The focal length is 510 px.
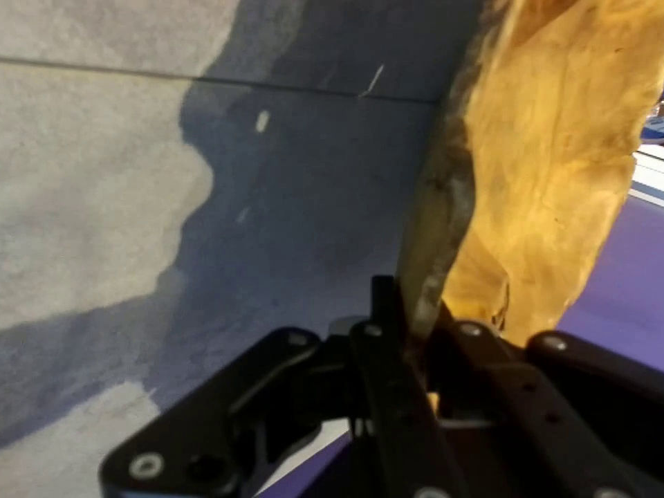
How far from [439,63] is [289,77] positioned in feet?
0.289

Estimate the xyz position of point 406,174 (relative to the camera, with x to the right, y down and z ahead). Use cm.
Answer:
(3.4, -3.5, 23.9)

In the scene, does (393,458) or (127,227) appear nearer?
(393,458)

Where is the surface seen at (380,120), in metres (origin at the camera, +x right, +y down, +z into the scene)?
(0.019, -0.051, 0.201)

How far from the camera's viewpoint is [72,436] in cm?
15.2

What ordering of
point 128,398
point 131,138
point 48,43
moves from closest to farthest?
1. point 48,43
2. point 131,138
3. point 128,398

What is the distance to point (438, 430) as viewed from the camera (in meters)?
0.086

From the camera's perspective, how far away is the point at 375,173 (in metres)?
0.217

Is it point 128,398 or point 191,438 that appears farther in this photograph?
point 128,398

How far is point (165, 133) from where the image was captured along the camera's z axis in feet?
0.420

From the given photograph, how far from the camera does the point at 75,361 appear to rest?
0.139m

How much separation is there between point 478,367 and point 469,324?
23mm

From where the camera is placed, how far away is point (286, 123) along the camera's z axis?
0.527 ft

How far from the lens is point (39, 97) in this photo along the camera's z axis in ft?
0.331

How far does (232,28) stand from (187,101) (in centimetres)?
2.2

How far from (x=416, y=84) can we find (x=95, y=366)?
15.8cm

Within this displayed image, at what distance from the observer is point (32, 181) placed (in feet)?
0.352

